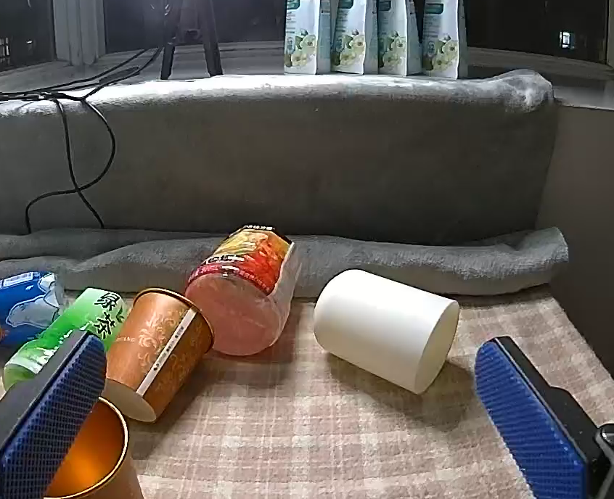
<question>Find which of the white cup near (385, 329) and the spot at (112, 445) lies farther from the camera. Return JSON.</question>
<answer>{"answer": "white cup near (385, 329)"}</answer>
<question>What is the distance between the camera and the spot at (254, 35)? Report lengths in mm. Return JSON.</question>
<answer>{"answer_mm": 1097}</answer>
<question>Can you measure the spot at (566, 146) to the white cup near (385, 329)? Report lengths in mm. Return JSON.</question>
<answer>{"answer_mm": 303}</answer>
